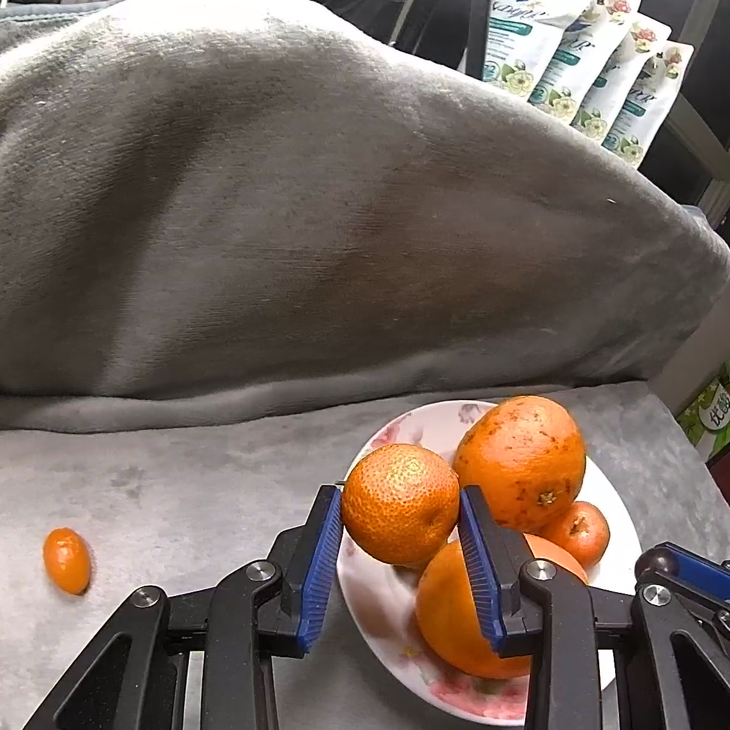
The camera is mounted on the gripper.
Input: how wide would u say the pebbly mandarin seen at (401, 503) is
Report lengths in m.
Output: 0.034 m
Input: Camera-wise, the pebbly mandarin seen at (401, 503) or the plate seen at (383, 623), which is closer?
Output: The pebbly mandarin
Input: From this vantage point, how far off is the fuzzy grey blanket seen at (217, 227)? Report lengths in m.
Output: 0.134 m
